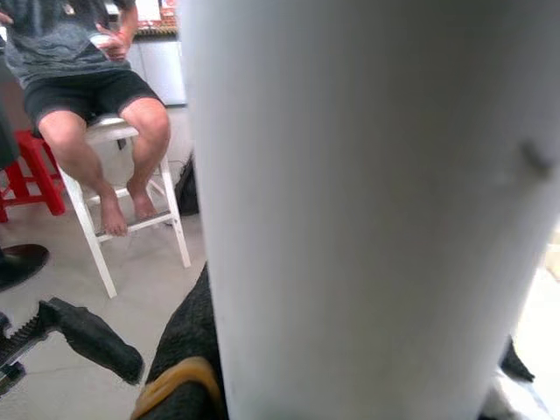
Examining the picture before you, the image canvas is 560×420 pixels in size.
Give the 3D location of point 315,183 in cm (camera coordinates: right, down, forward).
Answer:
(0.4, -0.3, 4.1)

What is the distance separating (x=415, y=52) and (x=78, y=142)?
1.130 metres

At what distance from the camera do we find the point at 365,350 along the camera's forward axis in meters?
0.049

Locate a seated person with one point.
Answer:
[88,79]

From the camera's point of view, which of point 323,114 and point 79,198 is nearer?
point 323,114

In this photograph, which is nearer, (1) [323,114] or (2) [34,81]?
(1) [323,114]

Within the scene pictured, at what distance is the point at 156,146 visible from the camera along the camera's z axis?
1.132 m

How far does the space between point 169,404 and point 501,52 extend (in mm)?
63

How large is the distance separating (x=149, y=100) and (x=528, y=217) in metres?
1.182

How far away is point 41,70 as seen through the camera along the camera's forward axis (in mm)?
997

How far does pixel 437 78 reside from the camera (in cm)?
3.5

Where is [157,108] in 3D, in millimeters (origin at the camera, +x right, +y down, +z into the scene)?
(-385, -307, 1092)

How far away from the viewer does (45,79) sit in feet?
3.284

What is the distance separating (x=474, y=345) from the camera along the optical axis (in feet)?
0.172

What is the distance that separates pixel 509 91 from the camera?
3.6 cm

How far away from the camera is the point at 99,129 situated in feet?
3.479

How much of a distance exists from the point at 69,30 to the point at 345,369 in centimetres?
126.1

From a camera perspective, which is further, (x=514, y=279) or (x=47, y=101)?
(x=47, y=101)
